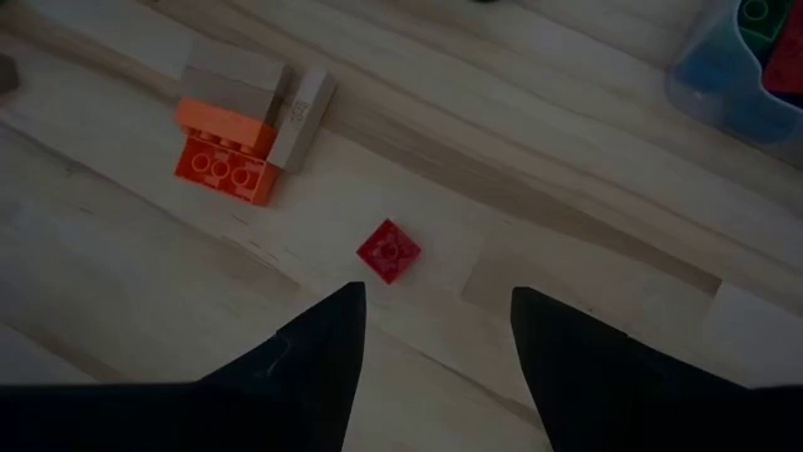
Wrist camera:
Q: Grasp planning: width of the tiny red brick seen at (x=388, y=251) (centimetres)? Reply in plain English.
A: I'd put it at 3 cm.
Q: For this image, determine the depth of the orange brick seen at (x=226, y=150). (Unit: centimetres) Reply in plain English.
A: I'd say 29 cm.
